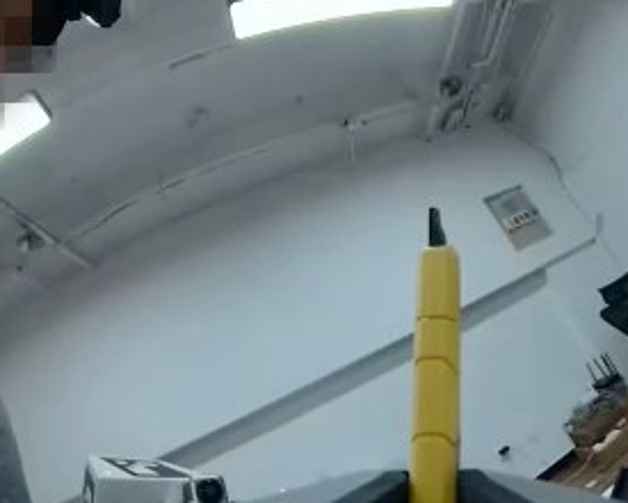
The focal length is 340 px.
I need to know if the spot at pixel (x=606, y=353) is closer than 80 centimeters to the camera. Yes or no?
No

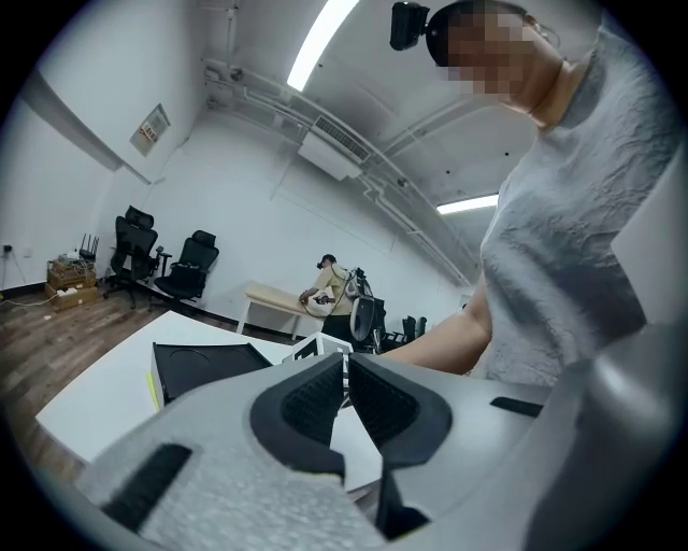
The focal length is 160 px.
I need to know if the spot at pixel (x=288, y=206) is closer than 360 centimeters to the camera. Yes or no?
Yes

